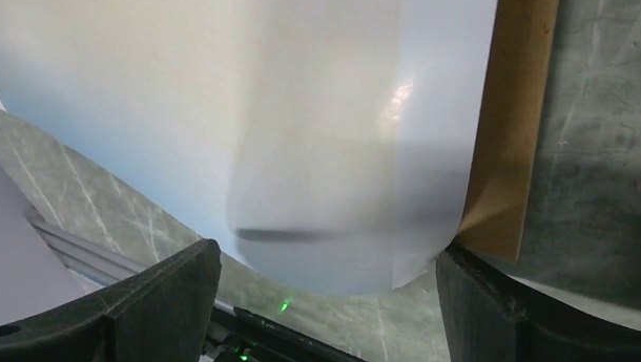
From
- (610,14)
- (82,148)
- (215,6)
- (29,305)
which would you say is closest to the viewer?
(610,14)

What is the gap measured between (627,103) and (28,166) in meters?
0.387

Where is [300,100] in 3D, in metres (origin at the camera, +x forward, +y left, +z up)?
(0.138, 0.006, 0.024)

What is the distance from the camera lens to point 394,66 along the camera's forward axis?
0.113m

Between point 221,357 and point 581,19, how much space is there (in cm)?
27.4

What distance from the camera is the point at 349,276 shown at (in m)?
0.173

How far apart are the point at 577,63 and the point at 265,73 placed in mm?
86

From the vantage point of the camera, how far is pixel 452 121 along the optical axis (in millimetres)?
113

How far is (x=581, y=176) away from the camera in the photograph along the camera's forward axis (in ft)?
0.347

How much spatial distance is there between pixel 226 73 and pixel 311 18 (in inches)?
1.70

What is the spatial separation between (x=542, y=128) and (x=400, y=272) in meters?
0.075

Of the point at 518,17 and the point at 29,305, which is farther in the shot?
the point at 29,305

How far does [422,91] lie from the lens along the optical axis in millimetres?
113

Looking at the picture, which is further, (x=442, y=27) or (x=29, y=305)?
(x=29, y=305)

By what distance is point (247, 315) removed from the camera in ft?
0.941

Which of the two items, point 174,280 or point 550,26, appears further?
point 174,280

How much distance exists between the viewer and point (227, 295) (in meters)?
0.290

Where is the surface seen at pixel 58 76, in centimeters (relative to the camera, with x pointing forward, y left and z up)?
(22.3, 12.4, 5.0)

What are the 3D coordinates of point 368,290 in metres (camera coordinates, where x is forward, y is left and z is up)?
(0.173, -0.018, -0.042)

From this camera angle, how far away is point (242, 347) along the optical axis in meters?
0.287

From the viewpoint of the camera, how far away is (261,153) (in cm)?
16.3

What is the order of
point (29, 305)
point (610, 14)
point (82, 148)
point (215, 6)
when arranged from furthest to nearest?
point (29, 305)
point (82, 148)
point (215, 6)
point (610, 14)

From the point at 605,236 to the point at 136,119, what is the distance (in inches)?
7.26
